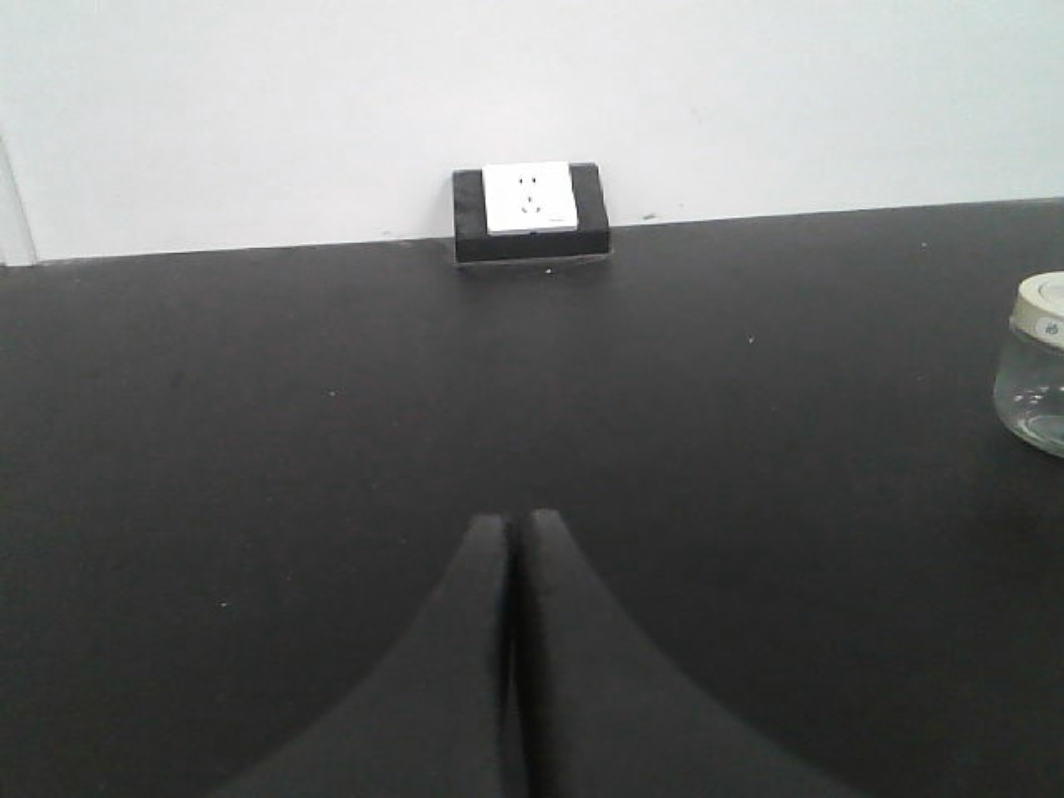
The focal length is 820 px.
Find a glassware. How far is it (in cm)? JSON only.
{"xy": [1039, 364], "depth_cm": 41.6}
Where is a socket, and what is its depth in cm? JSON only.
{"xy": [529, 210], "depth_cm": 76.7}
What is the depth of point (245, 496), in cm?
43.4
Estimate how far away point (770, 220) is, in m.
0.84
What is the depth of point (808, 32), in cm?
77.8
